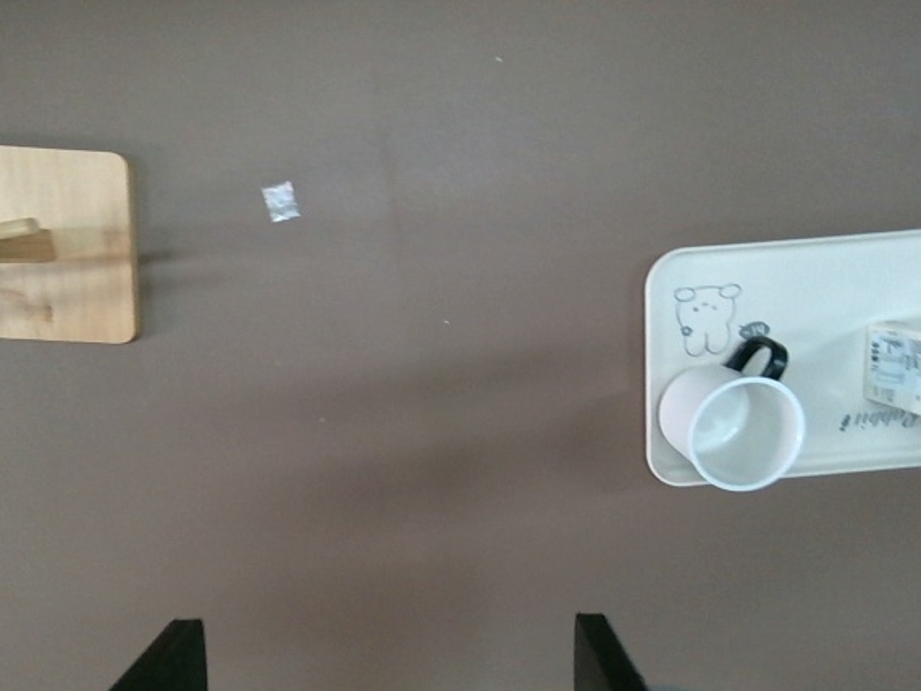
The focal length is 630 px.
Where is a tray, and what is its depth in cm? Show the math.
Position in the image: (810, 294)
Edges: (787, 241), (806, 475)
Span in the image = √((806 − 787)² + (475 − 241)²) = 235 px
Physical span ≈ 22.2 cm
Distance = focal length × physical span / span in the image = 630 × 22.2 / 235 = 59.5 cm
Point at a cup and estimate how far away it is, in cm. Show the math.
Position in the image: (735, 423)
Edges: (711, 365), (771, 483)
Span in the image = √((771 − 711)² + (483 − 365)²) = 132 px
Physical span ≈ 11.4 cm
Distance = focal length × physical span / span in the image = 630 × 11.4 / 132 = 54.4 cm
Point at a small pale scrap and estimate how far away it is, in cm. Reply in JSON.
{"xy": [278, 197], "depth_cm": 53.5}
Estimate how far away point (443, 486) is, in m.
0.595
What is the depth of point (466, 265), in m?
0.550
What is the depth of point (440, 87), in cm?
51.7
